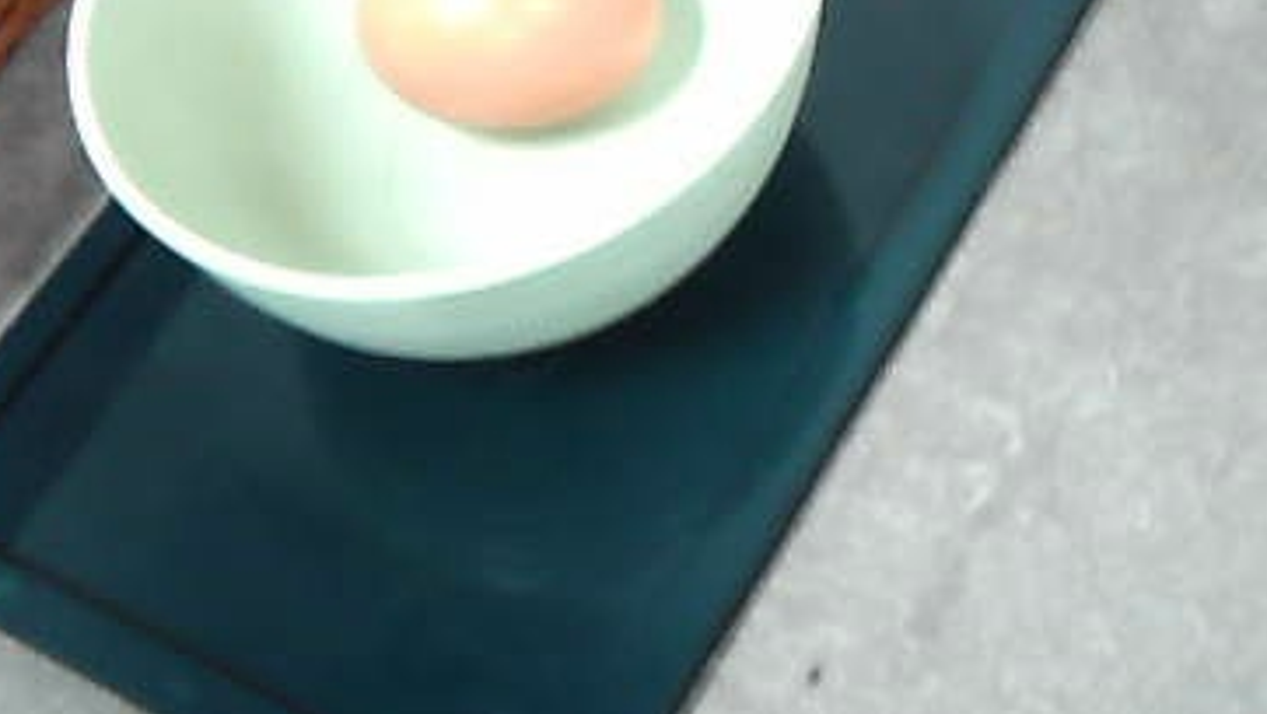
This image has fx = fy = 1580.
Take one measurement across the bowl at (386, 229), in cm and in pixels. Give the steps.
True size ≈ 12.4 cm
Opposite edges: (68, 45), (810, 45)
Apparent size = 810 - 68 = 742 px
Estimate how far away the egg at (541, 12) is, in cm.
30.0
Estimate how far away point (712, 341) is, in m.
0.304
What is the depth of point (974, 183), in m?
0.307
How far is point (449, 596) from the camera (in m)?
0.289
